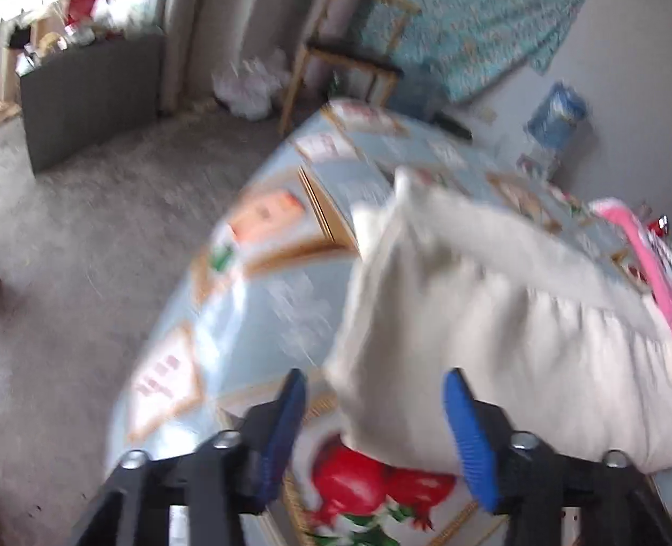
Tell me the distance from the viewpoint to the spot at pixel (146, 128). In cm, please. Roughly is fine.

104 centimetres or so.

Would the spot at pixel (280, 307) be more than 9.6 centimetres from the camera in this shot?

Yes

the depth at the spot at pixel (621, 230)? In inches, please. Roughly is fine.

21 inches from the camera.

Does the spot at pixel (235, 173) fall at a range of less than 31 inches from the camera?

No

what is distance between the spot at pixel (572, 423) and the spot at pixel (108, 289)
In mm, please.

Roughly 838 millimetres.

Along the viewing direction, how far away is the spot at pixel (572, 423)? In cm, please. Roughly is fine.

It's roughly 16 centimetres from the lens.

